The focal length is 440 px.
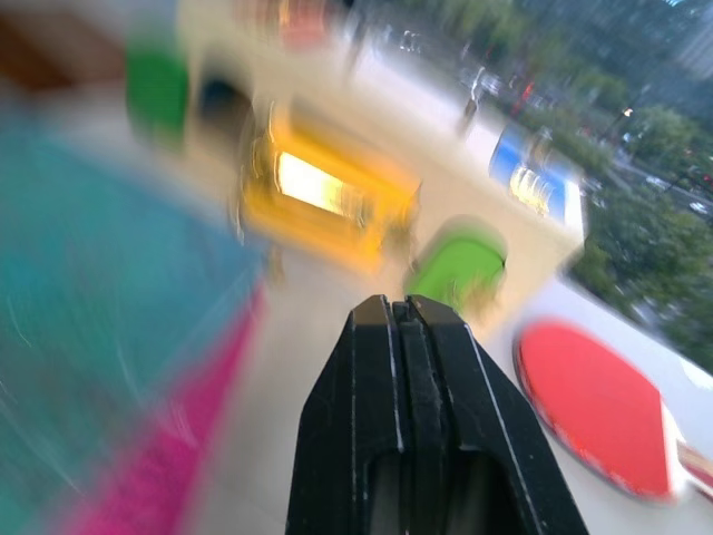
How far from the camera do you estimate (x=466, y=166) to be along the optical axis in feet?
0.840

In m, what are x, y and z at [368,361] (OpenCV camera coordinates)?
(0.003, 0.015, 0.068)

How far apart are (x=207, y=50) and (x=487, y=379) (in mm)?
261

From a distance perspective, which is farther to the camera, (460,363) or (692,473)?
(692,473)

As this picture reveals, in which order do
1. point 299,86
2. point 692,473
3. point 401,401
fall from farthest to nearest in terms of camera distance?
point 692,473 → point 299,86 → point 401,401

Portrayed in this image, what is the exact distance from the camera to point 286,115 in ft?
0.848

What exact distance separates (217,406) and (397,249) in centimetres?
14.1

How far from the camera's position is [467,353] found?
0.070 metres

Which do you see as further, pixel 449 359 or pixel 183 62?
pixel 183 62

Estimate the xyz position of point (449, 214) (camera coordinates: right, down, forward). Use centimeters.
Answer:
(5.8, -3.1, 26.0)

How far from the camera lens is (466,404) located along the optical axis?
0.062 meters

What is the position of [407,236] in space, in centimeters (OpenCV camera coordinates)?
(3.4, -1.9, 27.1)

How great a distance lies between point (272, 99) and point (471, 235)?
14.3 cm

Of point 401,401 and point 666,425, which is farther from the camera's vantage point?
point 666,425

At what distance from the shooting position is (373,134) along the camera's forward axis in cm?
25.6

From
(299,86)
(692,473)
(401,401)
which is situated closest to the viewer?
(401,401)

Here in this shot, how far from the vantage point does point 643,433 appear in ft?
1.168

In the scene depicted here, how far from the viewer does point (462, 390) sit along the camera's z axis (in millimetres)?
63

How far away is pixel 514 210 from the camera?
25.7cm

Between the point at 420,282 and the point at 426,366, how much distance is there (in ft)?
0.705

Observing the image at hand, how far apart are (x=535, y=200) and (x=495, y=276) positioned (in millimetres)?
53

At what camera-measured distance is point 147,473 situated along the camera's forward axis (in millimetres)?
157

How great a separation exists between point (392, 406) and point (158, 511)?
13.8cm
